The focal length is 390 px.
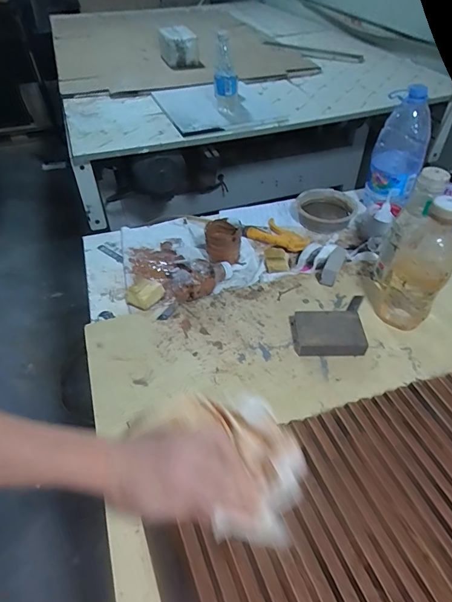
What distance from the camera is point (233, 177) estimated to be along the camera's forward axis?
1750mm

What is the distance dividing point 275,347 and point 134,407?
225mm

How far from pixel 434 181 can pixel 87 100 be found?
3.811ft

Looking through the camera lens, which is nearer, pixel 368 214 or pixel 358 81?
pixel 368 214

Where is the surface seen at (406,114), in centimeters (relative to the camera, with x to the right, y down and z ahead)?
(34.9, -36.1, 76.4)

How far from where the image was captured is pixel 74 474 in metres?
0.366

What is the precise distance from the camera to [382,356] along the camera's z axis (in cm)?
59.2

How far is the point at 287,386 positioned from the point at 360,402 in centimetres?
11.2

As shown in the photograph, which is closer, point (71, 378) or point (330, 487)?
point (330, 487)

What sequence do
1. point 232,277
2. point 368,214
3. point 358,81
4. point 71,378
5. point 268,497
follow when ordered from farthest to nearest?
point 71,378 > point 358,81 > point 368,214 > point 232,277 > point 268,497

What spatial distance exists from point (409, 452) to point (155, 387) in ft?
1.079

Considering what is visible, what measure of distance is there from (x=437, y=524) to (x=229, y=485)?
20.7 cm

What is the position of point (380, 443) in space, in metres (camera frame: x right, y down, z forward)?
(0.173, 0.161, 0.441)

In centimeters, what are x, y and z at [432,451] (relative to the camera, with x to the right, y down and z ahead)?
(22.9, 16.7, 43.5)

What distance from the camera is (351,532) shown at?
0.374 metres

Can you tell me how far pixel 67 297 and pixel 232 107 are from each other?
1.261 meters

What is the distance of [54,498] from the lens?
1.202 metres

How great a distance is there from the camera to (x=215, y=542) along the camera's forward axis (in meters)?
0.359

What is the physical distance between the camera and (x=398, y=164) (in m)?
0.860

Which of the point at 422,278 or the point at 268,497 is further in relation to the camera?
the point at 422,278

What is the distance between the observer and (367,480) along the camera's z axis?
0.413 m

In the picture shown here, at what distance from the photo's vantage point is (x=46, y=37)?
216.8cm

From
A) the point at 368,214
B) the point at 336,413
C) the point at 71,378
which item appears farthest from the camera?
the point at 71,378
